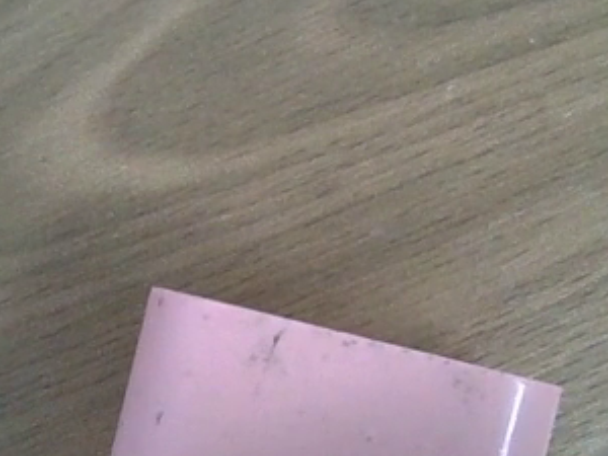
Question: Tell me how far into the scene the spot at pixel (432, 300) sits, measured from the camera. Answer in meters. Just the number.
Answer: 0.100

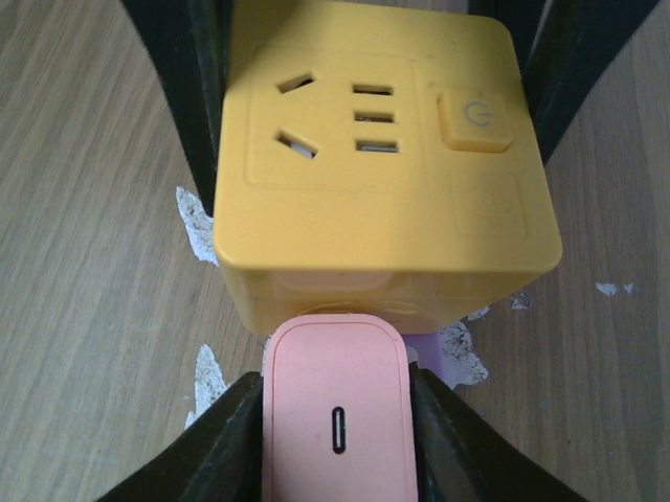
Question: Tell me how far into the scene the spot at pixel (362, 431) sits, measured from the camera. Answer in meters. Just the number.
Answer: 0.075

